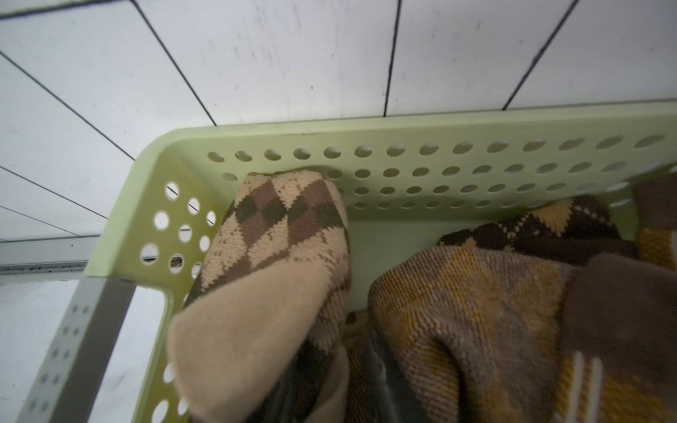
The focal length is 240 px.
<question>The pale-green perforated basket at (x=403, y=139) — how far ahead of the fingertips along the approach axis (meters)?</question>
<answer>That'd be 0.045 m.</answer>
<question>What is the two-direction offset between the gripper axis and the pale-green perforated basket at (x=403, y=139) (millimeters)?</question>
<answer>Go 32 mm right and 68 mm up.</answer>
